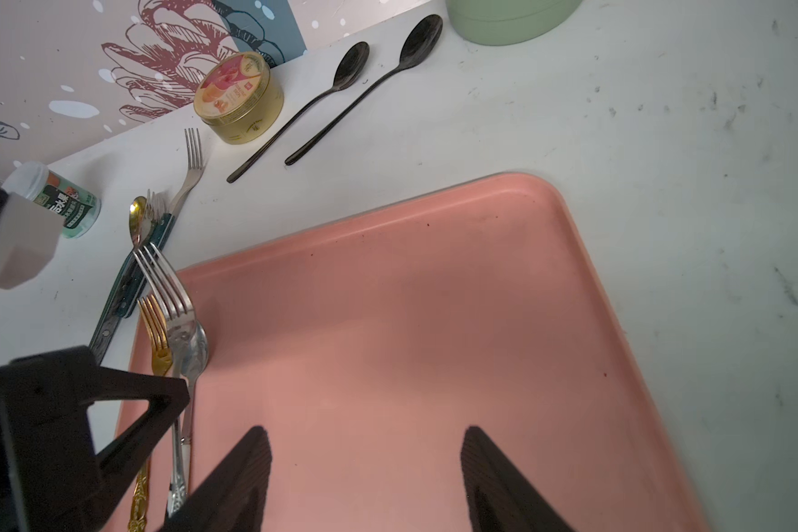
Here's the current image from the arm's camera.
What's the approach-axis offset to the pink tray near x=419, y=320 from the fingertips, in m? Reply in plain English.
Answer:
Along the gripper's pointing direction, the pink tray near x=419, y=320 lies ahead of the fingertips by 0.124 metres.
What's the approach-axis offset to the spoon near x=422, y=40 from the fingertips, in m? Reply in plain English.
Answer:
Along the gripper's pointing direction, the spoon near x=422, y=40 lies ahead of the fingertips by 0.325 metres.
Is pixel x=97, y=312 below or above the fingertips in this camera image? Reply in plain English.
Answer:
In the camera image, pixel x=97, y=312 is above the fingertips.
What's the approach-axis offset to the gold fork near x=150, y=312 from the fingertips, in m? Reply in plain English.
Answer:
Along the gripper's pointing direction, the gold fork near x=150, y=312 lies ahead of the fingertips by 0.174 metres.
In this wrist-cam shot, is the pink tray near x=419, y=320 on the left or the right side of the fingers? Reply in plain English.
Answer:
To grasp the pink tray near x=419, y=320, the jaws have to slide right.
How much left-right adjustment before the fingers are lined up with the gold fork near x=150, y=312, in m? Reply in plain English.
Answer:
The lateral move that lines the hand up with the gold fork near x=150, y=312 is 0.202 metres to the left.
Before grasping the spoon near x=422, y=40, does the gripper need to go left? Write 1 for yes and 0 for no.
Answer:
0
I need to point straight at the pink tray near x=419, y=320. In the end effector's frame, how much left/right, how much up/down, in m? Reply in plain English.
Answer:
Aligning the claw with the pink tray near x=419, y=320 in the gripper's own frame takes 0.039 metres to the right and 0.044 metres down.
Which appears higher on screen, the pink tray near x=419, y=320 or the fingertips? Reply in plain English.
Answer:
In the picture, the pink tray near x=419, y=320 appears higher than the fingertips.
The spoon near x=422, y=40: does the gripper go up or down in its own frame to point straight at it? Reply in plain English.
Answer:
In the tool frame, the vertical direction toward the spoon near x=422, y=40 is up.
